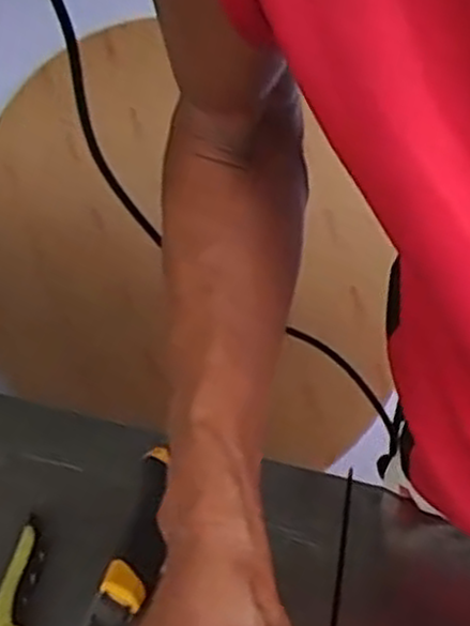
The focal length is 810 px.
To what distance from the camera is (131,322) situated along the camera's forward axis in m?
1.60

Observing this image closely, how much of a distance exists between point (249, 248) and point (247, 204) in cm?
2.4

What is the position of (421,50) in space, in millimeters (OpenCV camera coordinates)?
(54, -76, 232)

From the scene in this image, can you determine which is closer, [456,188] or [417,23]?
[417,23]

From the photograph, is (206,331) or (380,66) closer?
(380,66)

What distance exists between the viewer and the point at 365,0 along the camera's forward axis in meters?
0.23

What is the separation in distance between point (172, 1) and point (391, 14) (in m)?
0.15

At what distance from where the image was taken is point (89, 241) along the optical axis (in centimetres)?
161.4

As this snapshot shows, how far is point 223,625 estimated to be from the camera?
0.34 meters

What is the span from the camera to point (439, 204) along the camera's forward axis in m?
0.26

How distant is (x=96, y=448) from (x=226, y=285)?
0.28 meters

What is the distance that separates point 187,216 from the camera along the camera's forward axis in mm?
420

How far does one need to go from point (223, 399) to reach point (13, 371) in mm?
1194

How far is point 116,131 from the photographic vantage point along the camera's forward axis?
5.202 ft

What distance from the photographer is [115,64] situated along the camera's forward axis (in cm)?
159.5

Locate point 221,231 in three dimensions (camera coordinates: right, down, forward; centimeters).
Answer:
(-0.6, -4.1, 41.7)

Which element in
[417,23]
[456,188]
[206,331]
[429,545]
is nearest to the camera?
[417,23]

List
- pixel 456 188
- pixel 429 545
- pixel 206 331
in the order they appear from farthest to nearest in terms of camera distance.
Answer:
pixel 429 545 → pixel 206 331 → pixel 456 188

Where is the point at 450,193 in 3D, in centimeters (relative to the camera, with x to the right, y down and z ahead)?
(6.9, -3.9, 25.7)

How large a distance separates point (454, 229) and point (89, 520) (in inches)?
15.18

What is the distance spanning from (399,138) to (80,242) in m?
1.41

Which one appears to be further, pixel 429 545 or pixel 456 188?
pixel 429 545

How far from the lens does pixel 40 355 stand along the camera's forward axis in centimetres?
153.9
